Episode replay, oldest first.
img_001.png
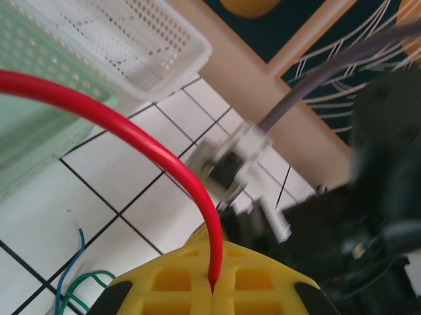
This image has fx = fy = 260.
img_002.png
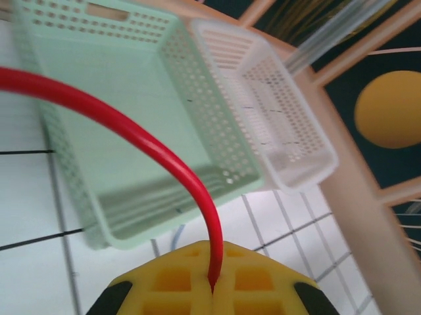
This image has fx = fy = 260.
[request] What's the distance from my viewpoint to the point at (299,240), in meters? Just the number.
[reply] 0.524
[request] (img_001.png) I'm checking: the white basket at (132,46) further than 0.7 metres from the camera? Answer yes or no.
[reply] No
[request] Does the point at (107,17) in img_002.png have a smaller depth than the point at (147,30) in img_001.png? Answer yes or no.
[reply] Yes
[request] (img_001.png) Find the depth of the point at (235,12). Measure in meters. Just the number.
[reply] 0.570
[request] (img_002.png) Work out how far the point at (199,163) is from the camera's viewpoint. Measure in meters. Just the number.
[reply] 0.442
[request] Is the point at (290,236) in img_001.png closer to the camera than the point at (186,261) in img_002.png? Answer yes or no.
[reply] No
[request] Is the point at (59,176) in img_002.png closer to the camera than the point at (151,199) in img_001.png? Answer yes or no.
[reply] Yes
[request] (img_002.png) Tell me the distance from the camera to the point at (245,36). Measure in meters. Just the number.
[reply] 0.562
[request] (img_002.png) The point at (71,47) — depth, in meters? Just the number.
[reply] 0.386
